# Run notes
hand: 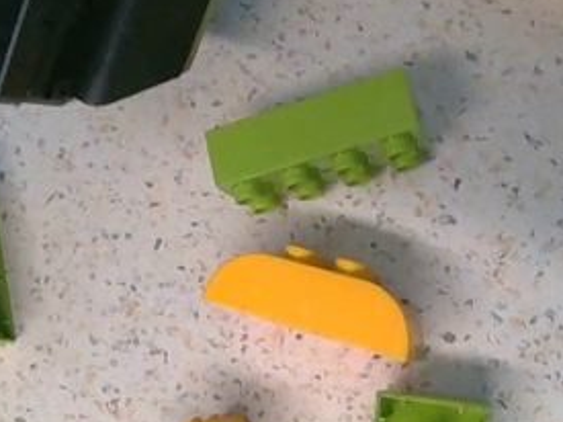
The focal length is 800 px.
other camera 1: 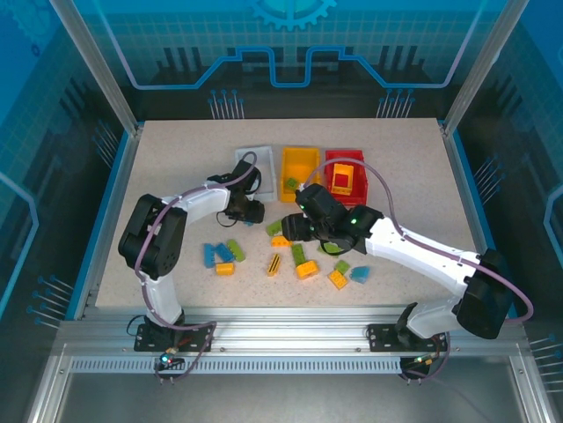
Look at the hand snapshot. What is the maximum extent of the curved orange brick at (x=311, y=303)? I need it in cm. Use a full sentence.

The span of the curved orange brick at (x=311, y=303) along its longest direction is 5.8 cm.

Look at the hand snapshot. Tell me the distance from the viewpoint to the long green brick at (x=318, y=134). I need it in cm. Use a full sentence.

The long green brick at (x=318, y=134) sits 23.8 cm from the camera.

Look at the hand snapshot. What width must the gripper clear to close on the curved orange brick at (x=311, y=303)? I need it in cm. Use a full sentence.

For the curved orange brick at (x=311, y=303), the width is 2.2 cm.

